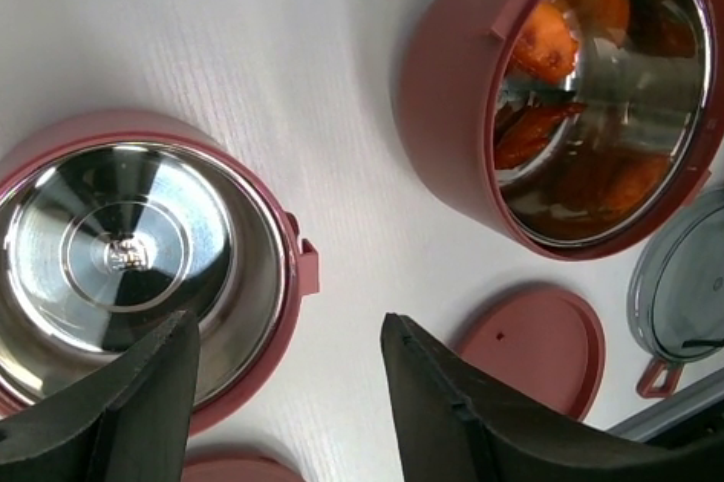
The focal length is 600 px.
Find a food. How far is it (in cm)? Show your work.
Location: (547, 48)
Edge pixels: (534, 76), (563, 18)
Size in the image = √((563 − 534)² + (76 − 18)²) = 65 px
Real size ≈ 3.3 cm
Depth = focal length × real size / size in the image = 600 × 3.3 / 65 = 30.5 cm
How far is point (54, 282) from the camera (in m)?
0.291
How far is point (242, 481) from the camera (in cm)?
36.9
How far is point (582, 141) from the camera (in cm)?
34.6
